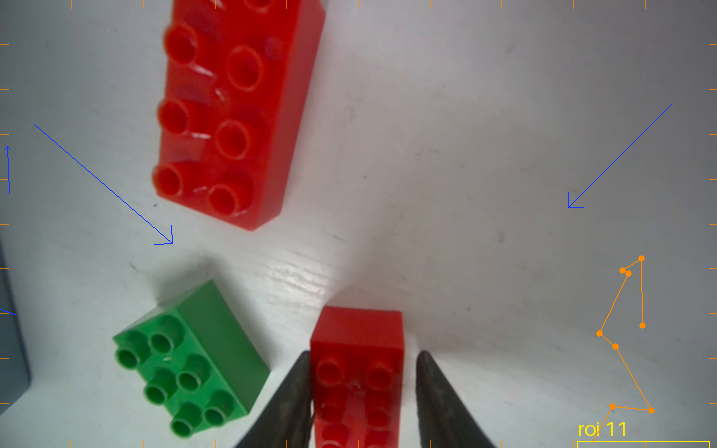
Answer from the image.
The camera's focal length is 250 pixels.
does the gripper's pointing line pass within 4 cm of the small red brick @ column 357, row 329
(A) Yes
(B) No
(A)

